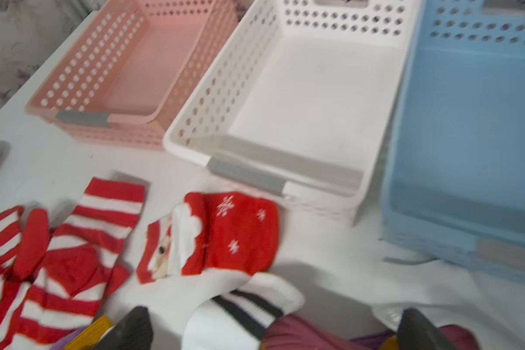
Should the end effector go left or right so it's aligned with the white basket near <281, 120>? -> right
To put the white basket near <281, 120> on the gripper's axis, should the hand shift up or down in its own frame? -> down
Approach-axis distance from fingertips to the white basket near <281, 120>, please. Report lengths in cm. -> 31.0
